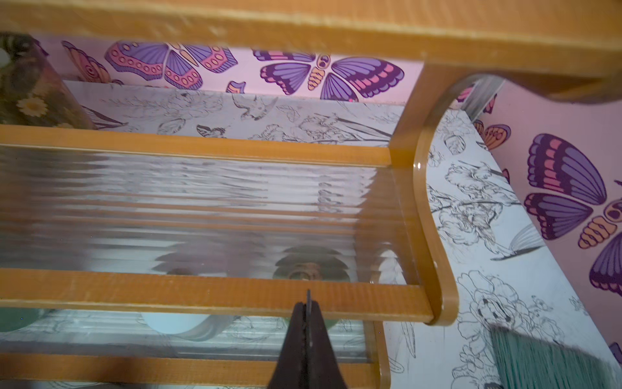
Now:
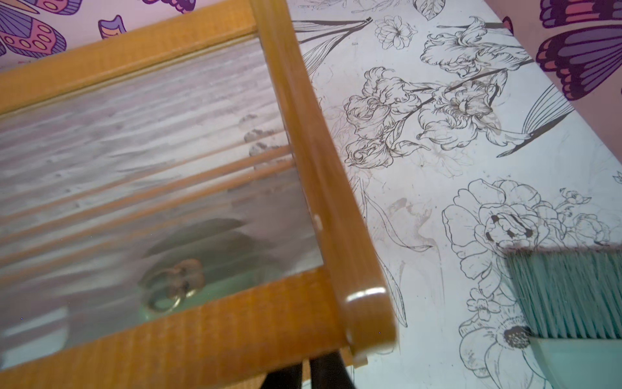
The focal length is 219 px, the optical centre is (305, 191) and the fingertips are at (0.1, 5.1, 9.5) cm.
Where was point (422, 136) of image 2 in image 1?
[441, 229]
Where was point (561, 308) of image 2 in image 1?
[526, 377]
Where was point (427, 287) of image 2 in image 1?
[433, 334]
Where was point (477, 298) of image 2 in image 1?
[467, 353]
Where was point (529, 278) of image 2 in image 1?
[506, 350]
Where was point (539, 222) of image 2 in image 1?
[515, 314]
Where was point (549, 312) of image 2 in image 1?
[517, 377]
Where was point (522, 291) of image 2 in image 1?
[500, 358]
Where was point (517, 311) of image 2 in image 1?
[495, 372]
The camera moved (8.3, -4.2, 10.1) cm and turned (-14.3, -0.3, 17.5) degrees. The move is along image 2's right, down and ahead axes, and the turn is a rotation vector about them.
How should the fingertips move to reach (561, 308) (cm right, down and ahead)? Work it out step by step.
In image 1: (526, 377)
Lens distortion: small, but non-square pixels can throw off triangulation
Depth ≈ 17.4 cm
Right of the camera ≈ 20.4 cm
Down from the camera ≈ 8.8 cm
Offset = (right, down, depth) − fingertips = (20.4, 8.8, 17.4) − (0.1, 5.1, 9.5) = (20.3, 3.7, 7.9) cm
Would closing now pinch that exact spot? no
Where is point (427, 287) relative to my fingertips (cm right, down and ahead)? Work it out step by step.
In image 1: (433, 334)
Lens distortion: small, but non-square pixels can throw off triangulation
Depth ≈ 19.8 cm
Right of the camera ≈ 11.1 cm
Down from the camera ≈ 8.1 cm
Offset = (right, down, depth) − fingertips = (11.1, 8.1, 19.8) − (0.1, 5.1, 9.5) = (11.0, 3.0, 10.3) cm
Would closing now pinch that exact spot? no
